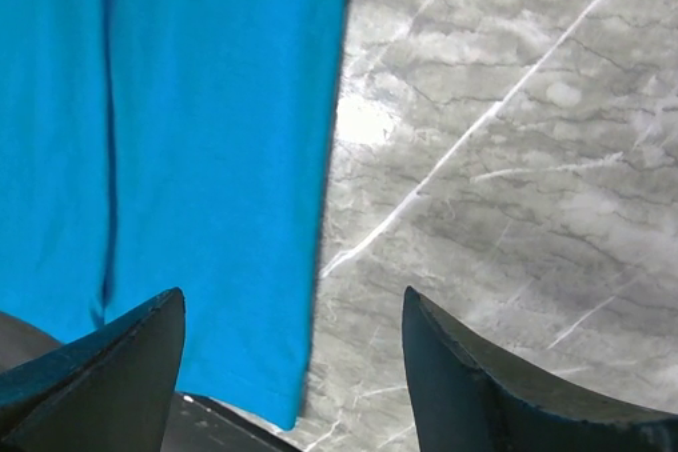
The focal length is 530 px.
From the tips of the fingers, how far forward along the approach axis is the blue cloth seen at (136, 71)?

0.117 m

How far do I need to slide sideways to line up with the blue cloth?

left by 0.070 m

